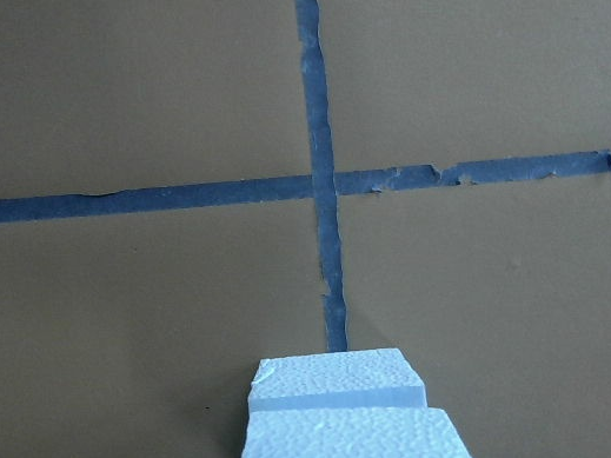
the spot at (126, 39) z distance from camera: 23.4 cm
lens-to-spot at (325, 22) distance: 23.4 cm
depth at the spot at (326, 53): 23.5 cm
distance from camera to the spot at (85, 48): 23.4 cm
lens-to-spot at (402, 277) distance: 23.7 cm
